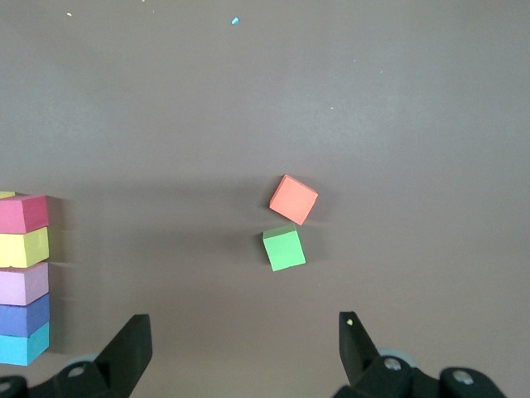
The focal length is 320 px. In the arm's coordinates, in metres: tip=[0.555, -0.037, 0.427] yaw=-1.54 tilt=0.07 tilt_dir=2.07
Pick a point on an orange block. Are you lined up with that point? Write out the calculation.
Orange block: at (293, 199)
Going straight down, the gripper lands at: (272, 202)
Gap right in the picture ≈ 0.034 m
Gap up in the picture ≈ 0.006 m
Picture right, in the arm's axes = (cos(yaw), sin(yaw)) = (cos(-1.54), sin(-1.54)) = (0.031, -1.000)
Picture up, in the arm's axes = (-sin(yaw), cos(yaw)) = (1.000, 0.031)
Move = gap right × picture right + gap up × picture up = 0.034 × (0.031, -1.000) + 0.006 × (1.000, 0.031) = (0.007, -0.034) m
Target = tip + move = (0.555, -0.037) + (0.007, -0.034) = (0.562, -0.071) m
Distance to move = √(0.007² + (-0.034)²) = 0.035 m
Lined up (within 0.02 m)? 0.035 ≥ 0.02, so no
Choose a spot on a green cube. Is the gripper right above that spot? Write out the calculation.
Green cube: at (282, 244)
Going straight down, the gripper lands at: (272, 202)
Gap right in the picture ≈ 0.016 m
Gap up in the picture ≈ -0.071 m
Picture right, in the arm's axes = (cos(yaw), sin(yaw)) = (cos(-1.54), sin(-1.54)) = (0.031, -1.000)
Picture up, in the arm's axes = (-sin(yaw), cos(yaw)) = (1.000, 0.031)
Move = gap right × picture right + gap up × picture up = 0.016 × (0.031, -1.000) + (-0.071) × (1.000, 0.031) = (-0.071, -0.018) m
Target = tip + move = (0.555, -0.037) + (-0.071, -0.018) = (0.484, -0.055) m
Distance to move = √((-0.071)² + (-0.018)²) = 0.073 m
Lined up (within 0.02 m)? 0.073 ≥ 0.02, so no
